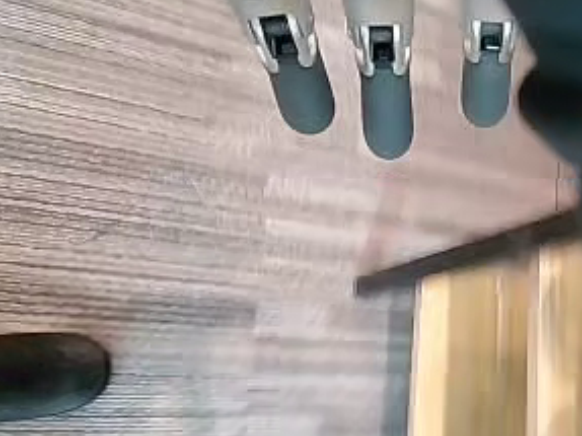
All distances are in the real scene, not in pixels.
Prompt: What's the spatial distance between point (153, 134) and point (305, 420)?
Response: around 0.303m

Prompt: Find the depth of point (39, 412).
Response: around 0.506m

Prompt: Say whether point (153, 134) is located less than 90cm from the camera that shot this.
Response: yes

